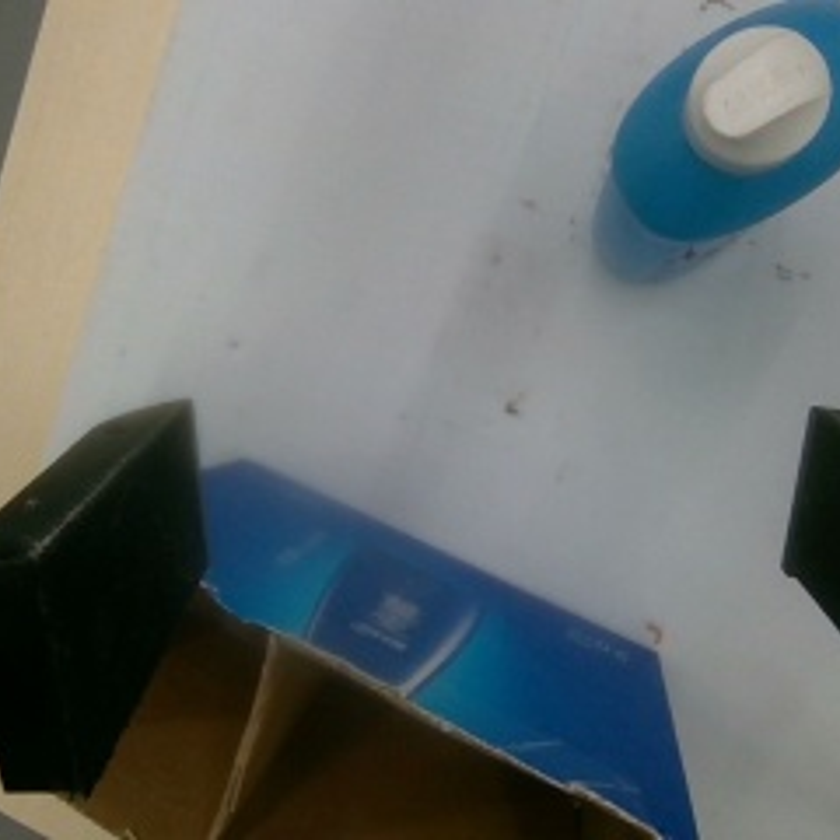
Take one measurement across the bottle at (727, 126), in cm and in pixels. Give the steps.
True size ≈ 5.0 cm
Opposite edges: (683, 55), (779, 209)
Apparent size = √((779 − 683)² + (209 − 55)²) = 181 px
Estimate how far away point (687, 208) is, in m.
0.217
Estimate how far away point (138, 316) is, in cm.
42.9
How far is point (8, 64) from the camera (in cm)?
113.8
